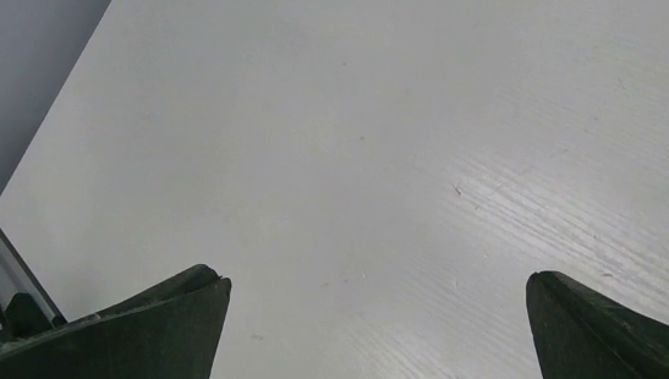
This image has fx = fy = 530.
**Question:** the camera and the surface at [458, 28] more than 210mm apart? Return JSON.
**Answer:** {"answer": true}

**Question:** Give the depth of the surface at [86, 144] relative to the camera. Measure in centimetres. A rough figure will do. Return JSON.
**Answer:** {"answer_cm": 60}

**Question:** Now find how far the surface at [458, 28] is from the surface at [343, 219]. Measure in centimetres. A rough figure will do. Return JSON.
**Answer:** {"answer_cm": 16}

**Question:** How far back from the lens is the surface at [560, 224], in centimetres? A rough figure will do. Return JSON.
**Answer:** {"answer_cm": 31}

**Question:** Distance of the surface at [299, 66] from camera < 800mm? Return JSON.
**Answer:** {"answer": true}

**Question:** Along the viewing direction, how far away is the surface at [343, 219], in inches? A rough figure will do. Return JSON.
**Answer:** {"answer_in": 16}

